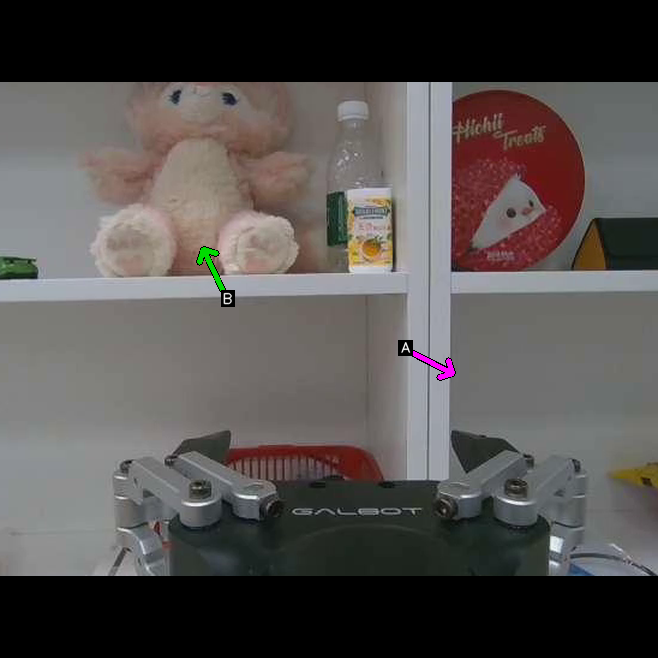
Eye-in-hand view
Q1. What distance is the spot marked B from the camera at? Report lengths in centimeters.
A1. approximately 48.9 centimeters

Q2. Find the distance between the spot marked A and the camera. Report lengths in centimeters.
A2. approximately 66.2 centimeters

